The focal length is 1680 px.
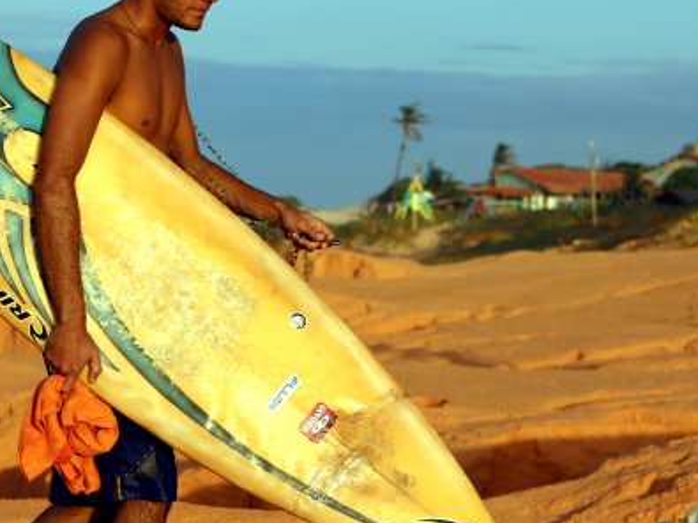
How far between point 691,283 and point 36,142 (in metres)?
21.3

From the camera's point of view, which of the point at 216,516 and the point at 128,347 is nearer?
the point at 128,347

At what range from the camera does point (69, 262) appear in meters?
4.51

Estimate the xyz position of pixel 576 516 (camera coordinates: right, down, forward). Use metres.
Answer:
(1.15, 1.29, 8.46)

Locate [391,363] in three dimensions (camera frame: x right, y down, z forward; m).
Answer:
(0.45, 1.09, 17.95)

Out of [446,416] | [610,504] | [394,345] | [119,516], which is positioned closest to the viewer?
[119,516]

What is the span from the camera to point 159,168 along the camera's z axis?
488 centimetres

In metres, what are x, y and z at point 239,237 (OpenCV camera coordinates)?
(-0.33, -0.07, 5.08)

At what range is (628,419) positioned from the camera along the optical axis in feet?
36.7

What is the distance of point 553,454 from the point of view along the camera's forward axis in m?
10.9

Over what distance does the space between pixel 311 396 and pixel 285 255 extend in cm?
68

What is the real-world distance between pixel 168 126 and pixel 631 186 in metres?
60.7

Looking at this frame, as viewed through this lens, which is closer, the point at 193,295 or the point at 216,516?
the point at 193,295

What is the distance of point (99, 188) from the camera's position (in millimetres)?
4865

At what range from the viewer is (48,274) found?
454 cm

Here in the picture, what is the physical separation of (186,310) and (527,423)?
6379 mm

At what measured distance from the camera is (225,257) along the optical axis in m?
5.08

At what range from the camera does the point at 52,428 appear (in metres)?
4.40

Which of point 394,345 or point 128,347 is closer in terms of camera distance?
point 128,347

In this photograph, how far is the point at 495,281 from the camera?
1078 inches

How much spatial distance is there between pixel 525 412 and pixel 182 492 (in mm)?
2448

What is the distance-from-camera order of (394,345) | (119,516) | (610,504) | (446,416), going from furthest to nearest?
(394,345)
(446,416)
(610,504)
(119,516)

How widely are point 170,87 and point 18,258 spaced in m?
0.65
